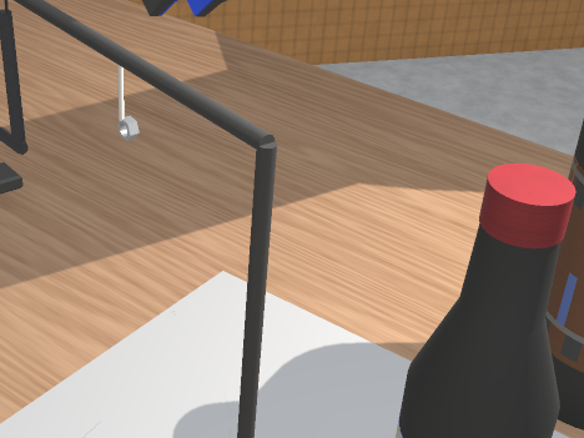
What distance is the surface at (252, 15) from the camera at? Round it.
281 cm

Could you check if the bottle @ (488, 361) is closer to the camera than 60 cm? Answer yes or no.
yes

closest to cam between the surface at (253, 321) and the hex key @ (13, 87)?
the surface at (253, 321)

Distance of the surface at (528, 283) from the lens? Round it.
33 cm

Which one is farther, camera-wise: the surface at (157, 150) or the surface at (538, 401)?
the surface at (157, 150)

